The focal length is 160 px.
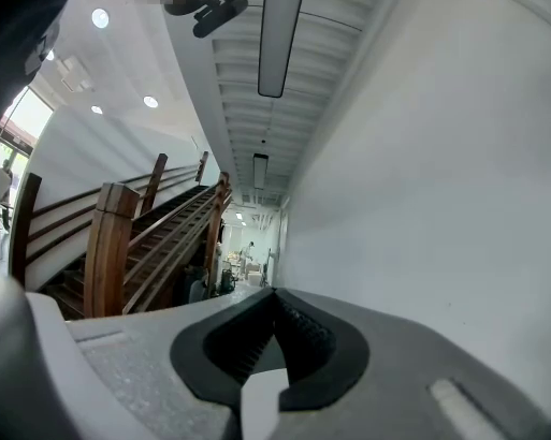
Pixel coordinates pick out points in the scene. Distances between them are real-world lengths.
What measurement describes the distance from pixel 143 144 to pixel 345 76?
327.4 centimetres

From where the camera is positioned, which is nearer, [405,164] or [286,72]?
[405,164]

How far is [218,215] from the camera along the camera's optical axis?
2.73m

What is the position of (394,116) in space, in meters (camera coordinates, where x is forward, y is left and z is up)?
(0.515, -0.506, 0.431)

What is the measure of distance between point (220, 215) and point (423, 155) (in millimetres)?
2861

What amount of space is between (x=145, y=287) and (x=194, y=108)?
6.409 ft

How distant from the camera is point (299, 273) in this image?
1815 millimetres

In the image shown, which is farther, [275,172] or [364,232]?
[275,172]

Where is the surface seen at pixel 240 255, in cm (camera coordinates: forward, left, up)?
(381.3, 84.6, -86.5)

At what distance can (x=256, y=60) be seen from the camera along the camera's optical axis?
1014 millimetres

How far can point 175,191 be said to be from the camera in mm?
3771

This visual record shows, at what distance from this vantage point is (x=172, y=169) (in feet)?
10.77

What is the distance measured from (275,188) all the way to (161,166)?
8.243 ft

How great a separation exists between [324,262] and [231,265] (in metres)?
3.02

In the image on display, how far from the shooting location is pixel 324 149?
4.583 ft

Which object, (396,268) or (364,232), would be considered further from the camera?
(364,232)

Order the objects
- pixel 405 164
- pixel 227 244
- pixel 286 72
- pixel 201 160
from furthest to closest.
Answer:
pixel 201 160, pixel 227 244, pixel 286 72, pixel 405 164

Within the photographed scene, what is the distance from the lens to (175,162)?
3476mm

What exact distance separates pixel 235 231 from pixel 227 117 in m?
2.65

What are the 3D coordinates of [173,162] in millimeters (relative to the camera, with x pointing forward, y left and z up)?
(3379, 2450, 1348)

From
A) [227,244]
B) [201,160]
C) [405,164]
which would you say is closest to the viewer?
[405,164]

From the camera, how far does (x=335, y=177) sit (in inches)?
44.41

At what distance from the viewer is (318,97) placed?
1320 mm
